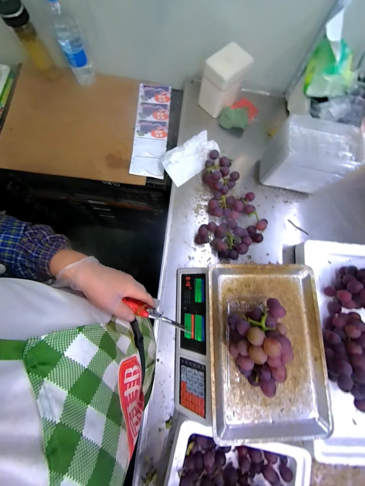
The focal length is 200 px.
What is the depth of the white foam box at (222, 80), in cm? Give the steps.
Edges: (237, 44), (205, 111)
True span ≈ 23.2 cm
Span in the image = √((237 − 205)² + (111 − 44)²) = 74 px
Depth = focal length × true span ÷ span in the image = 200 × 23.2 ÷ 74 = 62.7 cm
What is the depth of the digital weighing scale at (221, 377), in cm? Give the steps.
Edges: (253, 264), (253, 442)
True span ≈ 41.8 cm
Span in the image = 442 − 264 = 178 px
Depth = focal length × true span ÷ span in the image = 200 × 41.8 ÷ 178 = 47.0 cm
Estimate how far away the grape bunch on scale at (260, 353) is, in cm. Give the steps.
Edges: (254, 306), (271, 397)
True span ≈ 17.6 cm
Span in the image = √((271 − 254)² + (397 − 306)²) = 93 px
Depth = focal length × true span ÷ span in the image = 200 × 17.6 ÷ 93 = 37.8 cm
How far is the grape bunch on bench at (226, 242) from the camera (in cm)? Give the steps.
Edges: (194, 238), (263, 239)
True span ≈ 19.1 cm
Span in the image = √((263 − 194)² + (239 − 238)²) = 69 px
Depth = focal length × true span ÷ span in the image = 200 × 19.1 ÷ 69 = 55.4 cm
